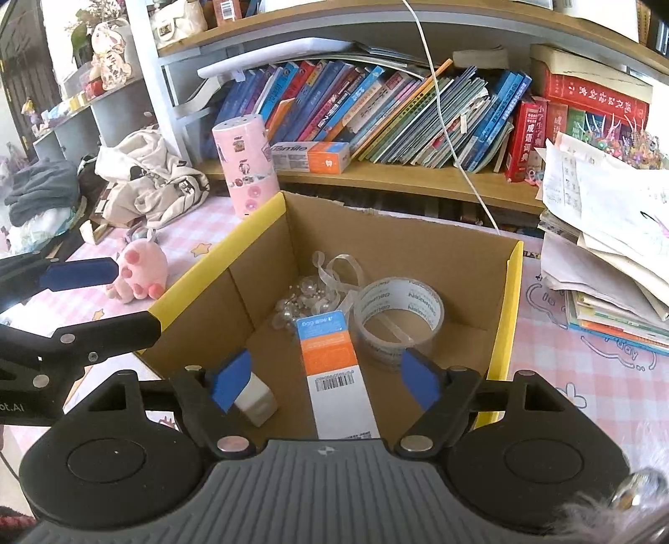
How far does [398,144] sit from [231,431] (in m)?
0.508

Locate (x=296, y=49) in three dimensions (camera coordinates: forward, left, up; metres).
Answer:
(0.347, 0.037, 0.316)

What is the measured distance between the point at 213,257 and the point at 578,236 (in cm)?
33.0

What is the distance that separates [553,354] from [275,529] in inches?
13.06

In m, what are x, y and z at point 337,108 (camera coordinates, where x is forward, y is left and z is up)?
(0.472, -0.024, 0.287)

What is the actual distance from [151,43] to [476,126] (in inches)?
23.81

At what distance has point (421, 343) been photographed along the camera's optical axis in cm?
24.5

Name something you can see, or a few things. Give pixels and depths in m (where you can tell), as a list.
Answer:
- crumpled beige garment (146, 180): 0.536 m
- white eraser-like block (255, 398): 0.231 m
- pink checked tablecloth (586, 377)
- pink plush toy (138, 272): 0.369 m

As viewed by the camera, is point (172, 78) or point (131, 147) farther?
point (131, 147)

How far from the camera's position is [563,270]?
254mm

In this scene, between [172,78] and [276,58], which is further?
[172,78]

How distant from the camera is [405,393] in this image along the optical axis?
0.842ft

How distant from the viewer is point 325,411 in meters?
0.203

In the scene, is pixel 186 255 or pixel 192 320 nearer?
pixel 192 320

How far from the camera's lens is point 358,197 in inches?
20.40

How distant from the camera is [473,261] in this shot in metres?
0.244

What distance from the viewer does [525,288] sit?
32.1 centimetres

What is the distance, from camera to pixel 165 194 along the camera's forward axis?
54.7cm
